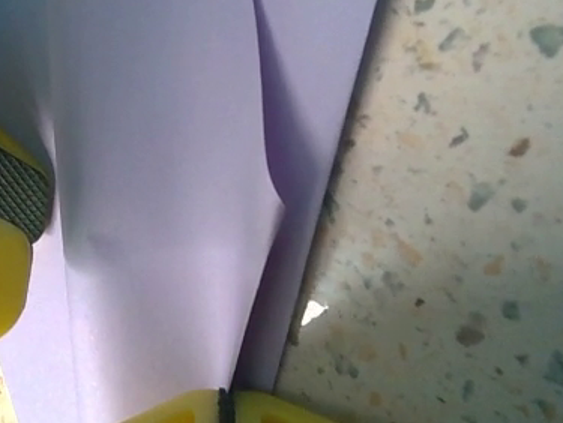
Which object has the greater depth, the spot at <419, 224> or the spot at <39, 315>?
[A] the spot at <39, 315>
[B] the spot at <419, 224>
[A]
Does the spot at <356, 353> sit beyond the 20 centimeters mark from the camera?
[A] Yes
[B] No
[B]
Which one is less deep in the scene, the spot at <74, 329> or the spot at <493, 164>?
[A] the spot at <493, 164>
[B] the spot at <74, 329>
[A]
Tell me how far into the scene the spot at <392, 51> sits, measured from the camera.
[A] 7.4 centimeters
[B] 14.8 centimeters
[A]
what depth is the spot at <452, 243> at
[A] 15.6 centimeters
[B] 1.6 centimeters
[C] 7.3 centimeters
[D] 3.4 centimeters
[C]
